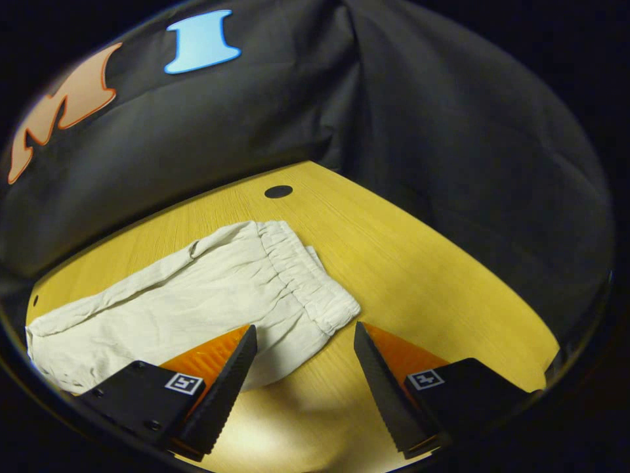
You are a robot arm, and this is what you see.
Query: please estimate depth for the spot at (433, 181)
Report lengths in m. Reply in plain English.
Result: Along the camera's viewing axis, the spot at (433, 181) is 0.478 meters out.
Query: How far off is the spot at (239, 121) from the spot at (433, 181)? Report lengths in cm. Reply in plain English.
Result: From the spot at (433, 181) to the spot at (239, 121) it is 49.3 centimeters.
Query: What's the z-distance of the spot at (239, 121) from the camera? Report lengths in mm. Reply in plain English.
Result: Measured from the camera, the spot at (239, 121) is 352 millimeters away.
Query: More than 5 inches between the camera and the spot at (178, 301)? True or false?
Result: True
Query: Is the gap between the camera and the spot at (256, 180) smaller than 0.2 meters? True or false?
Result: False
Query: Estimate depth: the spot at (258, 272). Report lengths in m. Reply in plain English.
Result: The z-distance from the camera to the spot at (258, 272) is 0.198 meters.
